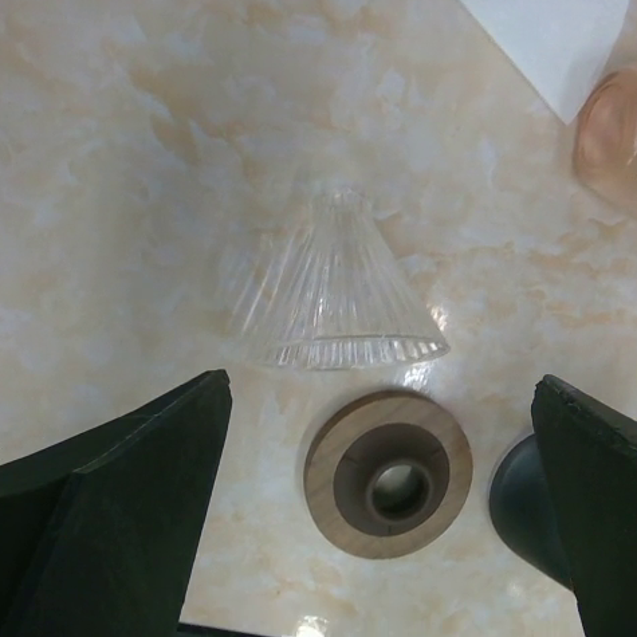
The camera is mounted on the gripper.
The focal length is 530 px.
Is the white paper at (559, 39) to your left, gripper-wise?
nope
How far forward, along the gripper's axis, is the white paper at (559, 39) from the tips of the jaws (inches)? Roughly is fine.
roughly 9 inches
